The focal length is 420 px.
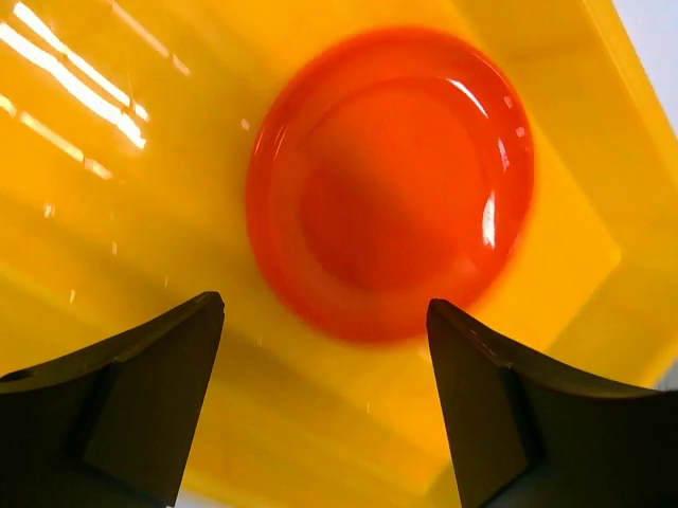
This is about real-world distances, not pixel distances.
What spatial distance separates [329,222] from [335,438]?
132 millimetres

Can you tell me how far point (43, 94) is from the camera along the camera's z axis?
0.152 metres

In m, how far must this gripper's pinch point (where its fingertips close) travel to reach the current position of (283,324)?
0.068

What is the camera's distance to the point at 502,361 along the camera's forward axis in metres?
0.086

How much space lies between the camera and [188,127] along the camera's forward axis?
0.171 meters

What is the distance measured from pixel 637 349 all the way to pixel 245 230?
0.241m

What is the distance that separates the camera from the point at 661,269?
254mm

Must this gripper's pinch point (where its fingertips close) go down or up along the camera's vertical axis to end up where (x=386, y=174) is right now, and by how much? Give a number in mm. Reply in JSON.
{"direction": "up", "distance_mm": 57}

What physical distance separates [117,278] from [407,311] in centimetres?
14.3

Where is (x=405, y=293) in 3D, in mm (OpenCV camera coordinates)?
(35, 19, 223)

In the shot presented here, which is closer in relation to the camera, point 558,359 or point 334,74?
point 334,74

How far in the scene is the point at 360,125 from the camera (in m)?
0.187

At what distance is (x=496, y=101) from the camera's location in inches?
7.90

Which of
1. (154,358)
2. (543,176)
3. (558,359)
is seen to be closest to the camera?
(154,358)

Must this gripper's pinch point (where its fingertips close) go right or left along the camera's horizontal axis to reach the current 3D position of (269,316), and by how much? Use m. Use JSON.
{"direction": "left", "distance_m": 0.029}

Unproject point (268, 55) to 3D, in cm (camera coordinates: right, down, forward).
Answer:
(-3.0, -8.5, 17.3)

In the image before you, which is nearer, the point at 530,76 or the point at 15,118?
the point at 15,118

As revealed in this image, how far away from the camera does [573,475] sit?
0.060 m

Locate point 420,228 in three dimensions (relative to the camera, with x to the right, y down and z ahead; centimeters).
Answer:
(4.1, -1.5, 21.3)

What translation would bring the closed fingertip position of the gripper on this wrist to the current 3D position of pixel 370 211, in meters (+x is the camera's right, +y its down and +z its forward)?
(0.021, -0.039, 0.052)

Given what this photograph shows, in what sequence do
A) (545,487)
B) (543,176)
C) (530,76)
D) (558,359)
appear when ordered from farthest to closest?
1. (558,359)
2. (543,176)
3. (530,76)
4. (545,487)

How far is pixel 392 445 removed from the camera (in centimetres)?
26.1

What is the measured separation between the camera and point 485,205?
0.221m

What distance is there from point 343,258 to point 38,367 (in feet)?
0.456

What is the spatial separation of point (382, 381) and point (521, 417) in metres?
0.178

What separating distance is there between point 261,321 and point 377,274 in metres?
0.063

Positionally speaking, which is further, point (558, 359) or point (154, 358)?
point (558, 359)
